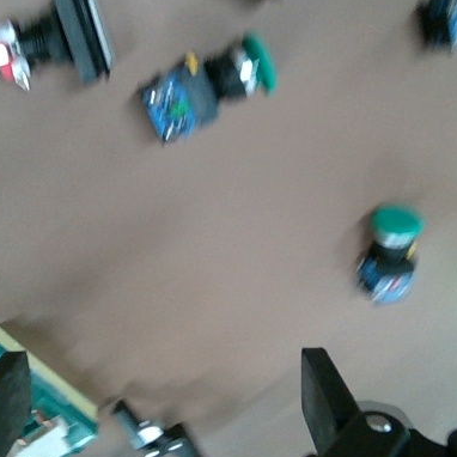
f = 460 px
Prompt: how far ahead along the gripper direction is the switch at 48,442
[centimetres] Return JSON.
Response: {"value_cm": 15.5}

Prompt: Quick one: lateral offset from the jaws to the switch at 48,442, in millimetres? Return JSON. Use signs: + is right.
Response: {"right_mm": -95}

